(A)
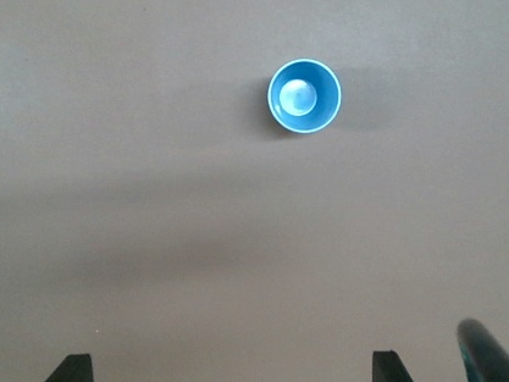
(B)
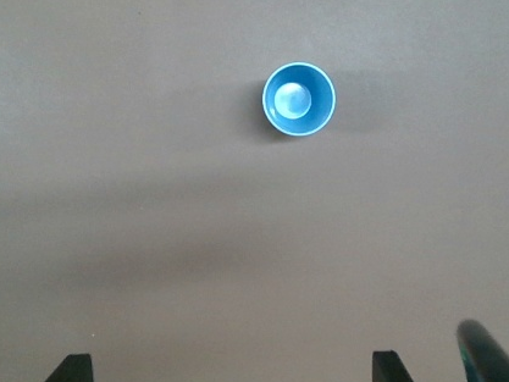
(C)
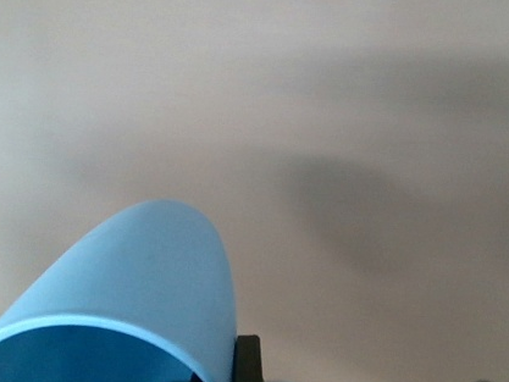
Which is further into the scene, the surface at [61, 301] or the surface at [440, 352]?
surface at [440, 352]
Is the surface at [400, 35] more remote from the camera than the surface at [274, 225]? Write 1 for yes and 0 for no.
0
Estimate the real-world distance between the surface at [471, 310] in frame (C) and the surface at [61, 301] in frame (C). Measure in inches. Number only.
11.9
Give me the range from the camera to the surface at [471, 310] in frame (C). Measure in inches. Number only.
13.2
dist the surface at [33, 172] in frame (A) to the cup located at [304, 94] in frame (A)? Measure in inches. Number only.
14.8
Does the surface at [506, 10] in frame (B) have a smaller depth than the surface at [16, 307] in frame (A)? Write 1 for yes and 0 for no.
1
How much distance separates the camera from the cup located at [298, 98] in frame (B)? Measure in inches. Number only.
23.6
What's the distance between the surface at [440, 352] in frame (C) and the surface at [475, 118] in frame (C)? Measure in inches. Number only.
7.0
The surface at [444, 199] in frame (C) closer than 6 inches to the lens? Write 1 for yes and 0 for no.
0
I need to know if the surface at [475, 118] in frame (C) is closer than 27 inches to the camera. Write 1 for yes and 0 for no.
1
